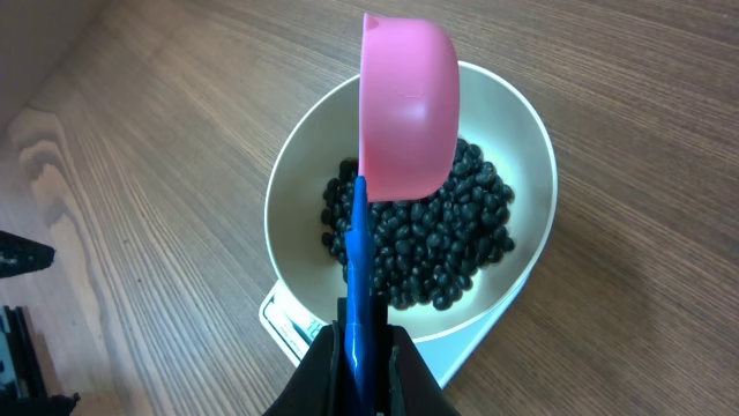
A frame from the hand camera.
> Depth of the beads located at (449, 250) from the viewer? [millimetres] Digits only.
239
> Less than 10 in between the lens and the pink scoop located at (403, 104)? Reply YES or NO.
YES.
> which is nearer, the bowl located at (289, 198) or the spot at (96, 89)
bowl located at (289, 198)
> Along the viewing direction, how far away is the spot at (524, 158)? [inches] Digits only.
8.5
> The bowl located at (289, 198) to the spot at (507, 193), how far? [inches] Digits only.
5.6
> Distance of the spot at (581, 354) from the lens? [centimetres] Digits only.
23.3
